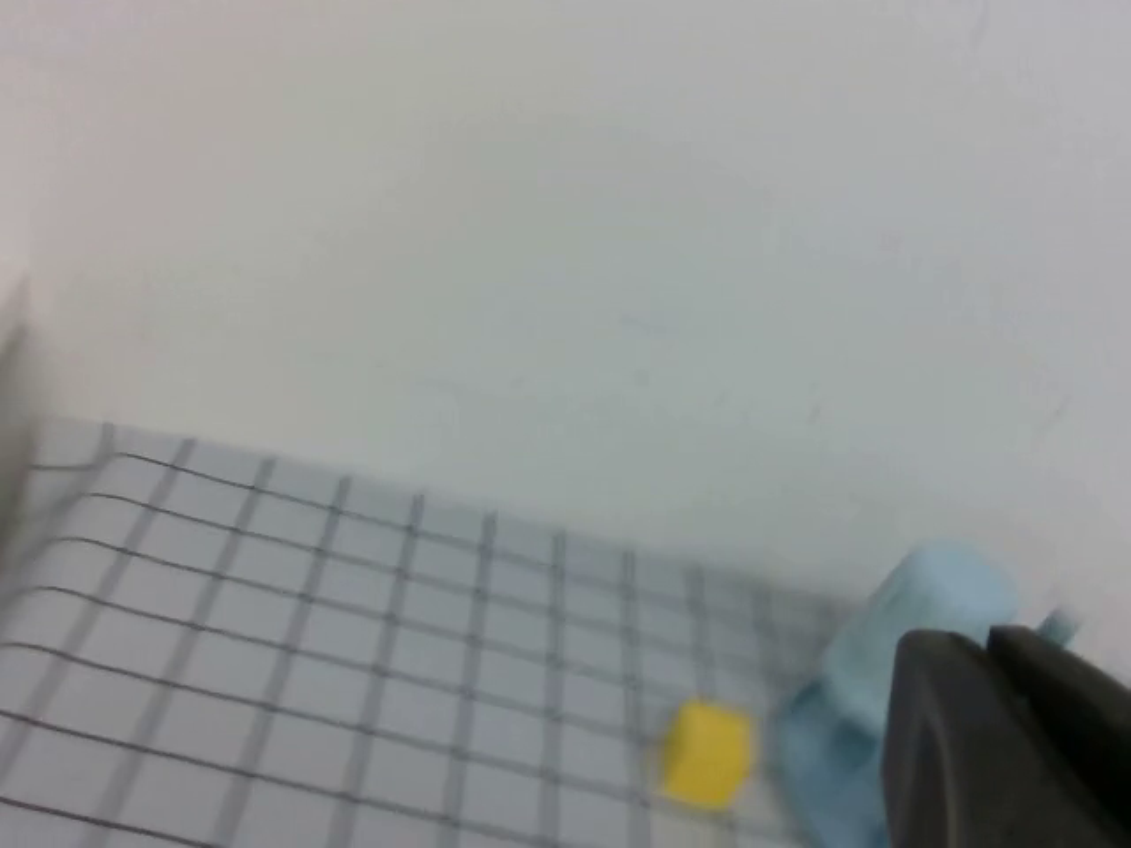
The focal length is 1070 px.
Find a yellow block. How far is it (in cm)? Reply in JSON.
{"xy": [709, 741], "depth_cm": 55.9}
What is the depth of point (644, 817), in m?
0.549
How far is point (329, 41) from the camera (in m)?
0.544
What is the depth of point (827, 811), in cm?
59.5
